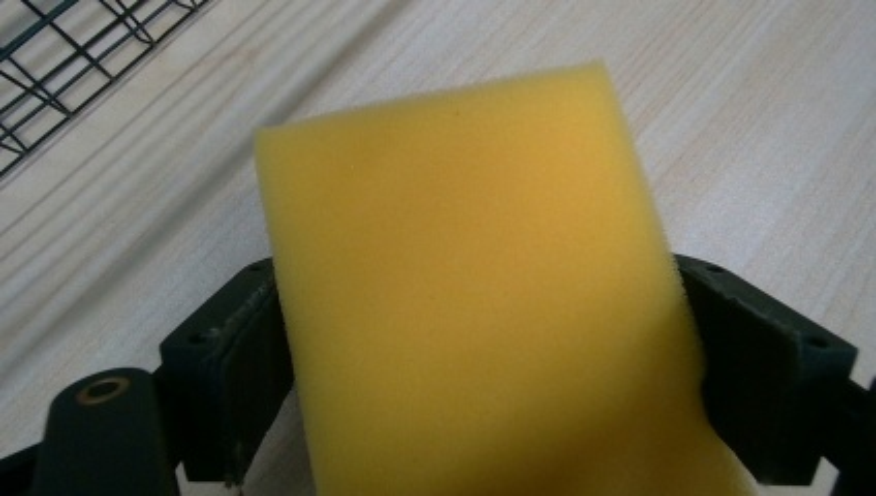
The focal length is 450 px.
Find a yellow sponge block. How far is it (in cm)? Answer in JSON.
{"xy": [496, 358], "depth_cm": 7.5}
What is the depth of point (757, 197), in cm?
11.6
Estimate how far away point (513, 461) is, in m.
0.072
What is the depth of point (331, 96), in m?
0.115
